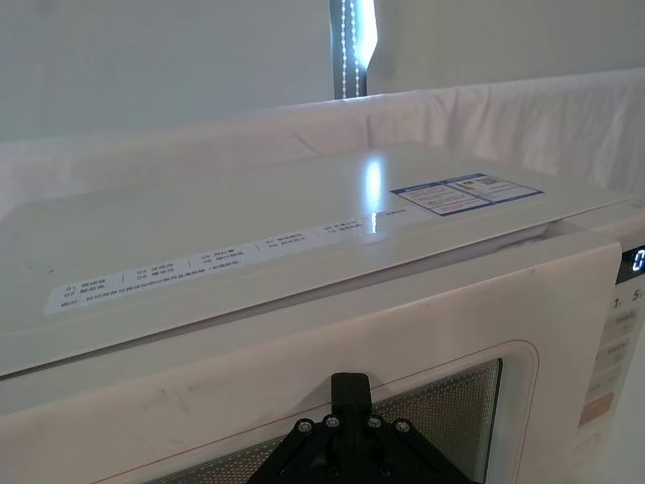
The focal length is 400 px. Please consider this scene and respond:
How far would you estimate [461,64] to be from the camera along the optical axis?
0.795 metres

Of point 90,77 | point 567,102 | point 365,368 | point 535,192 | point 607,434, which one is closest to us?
point 365,368

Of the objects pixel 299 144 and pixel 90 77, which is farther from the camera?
pixel 90 77

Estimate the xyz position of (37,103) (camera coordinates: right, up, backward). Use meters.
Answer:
(-0.401, 0.193, -0.550)

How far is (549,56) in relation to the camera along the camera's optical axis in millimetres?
871

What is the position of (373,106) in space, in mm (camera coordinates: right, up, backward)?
(61, 175, -514)

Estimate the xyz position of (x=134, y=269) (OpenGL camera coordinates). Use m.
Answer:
(-0.104, -0.015, -0.217)

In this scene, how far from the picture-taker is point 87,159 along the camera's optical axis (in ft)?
1.325

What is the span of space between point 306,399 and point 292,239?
3.92 inches

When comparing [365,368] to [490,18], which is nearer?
[365,368]

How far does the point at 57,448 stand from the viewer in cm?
14.7

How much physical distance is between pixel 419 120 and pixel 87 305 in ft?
1.548

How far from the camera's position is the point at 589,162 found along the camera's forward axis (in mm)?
707

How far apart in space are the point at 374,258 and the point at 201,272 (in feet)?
0.296

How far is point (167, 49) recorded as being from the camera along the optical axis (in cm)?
59.7

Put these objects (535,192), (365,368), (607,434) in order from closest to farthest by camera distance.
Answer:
1. (365,368)
2. (535,192)
3. (607,434)

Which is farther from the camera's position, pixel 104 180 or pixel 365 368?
pixel 104 180

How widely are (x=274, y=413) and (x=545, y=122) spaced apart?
656mm

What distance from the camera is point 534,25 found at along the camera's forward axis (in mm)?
830

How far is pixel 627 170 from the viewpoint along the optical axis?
75.7 centimetres

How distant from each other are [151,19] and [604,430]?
727 mm

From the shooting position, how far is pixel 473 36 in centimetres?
78.6

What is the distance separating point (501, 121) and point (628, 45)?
65.0 centimetres
